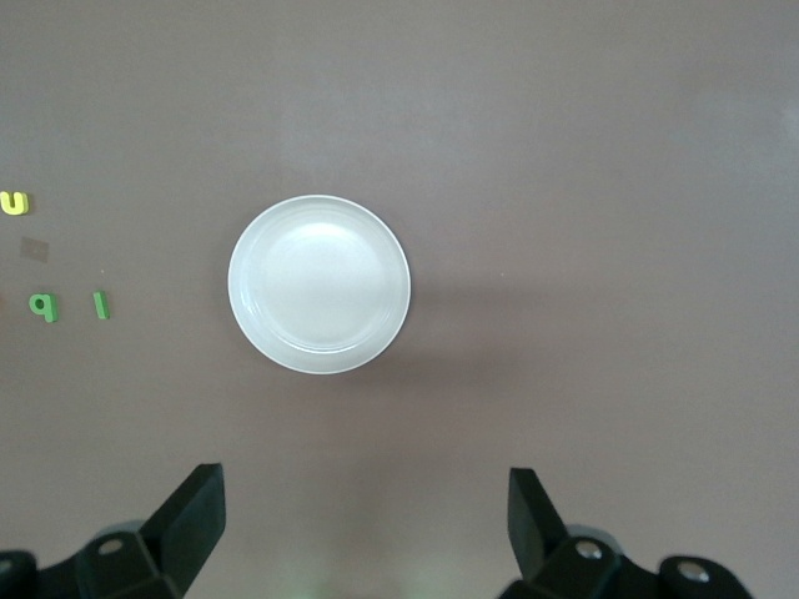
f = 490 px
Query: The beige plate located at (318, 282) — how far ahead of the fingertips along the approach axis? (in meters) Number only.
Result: 0.389
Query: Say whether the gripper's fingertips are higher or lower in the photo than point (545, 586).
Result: higher
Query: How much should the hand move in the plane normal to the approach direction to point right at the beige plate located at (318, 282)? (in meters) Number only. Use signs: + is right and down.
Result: (-0.080, -0.036)
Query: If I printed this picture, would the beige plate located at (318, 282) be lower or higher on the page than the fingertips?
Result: higher
